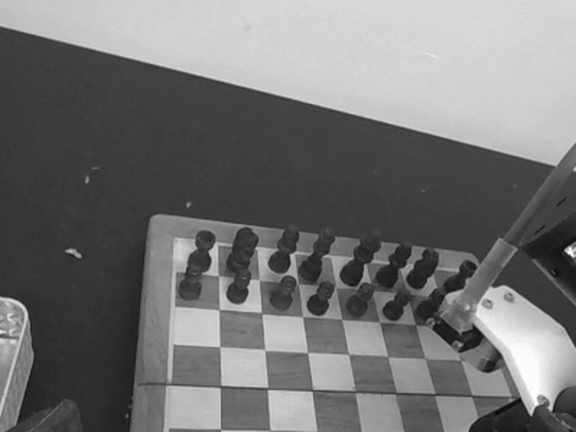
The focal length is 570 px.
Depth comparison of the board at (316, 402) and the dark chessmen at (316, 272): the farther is the dark chessmen.
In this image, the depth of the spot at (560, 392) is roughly 25.5 cm.
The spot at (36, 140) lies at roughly 49.3 cm from the camera.
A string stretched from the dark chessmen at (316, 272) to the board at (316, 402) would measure 10.3 cm.
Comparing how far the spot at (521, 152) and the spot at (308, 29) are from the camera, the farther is the spot at (521, 152).
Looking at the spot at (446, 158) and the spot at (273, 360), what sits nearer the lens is the spot at (273, 360).
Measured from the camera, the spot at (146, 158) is 51.3 cm away.
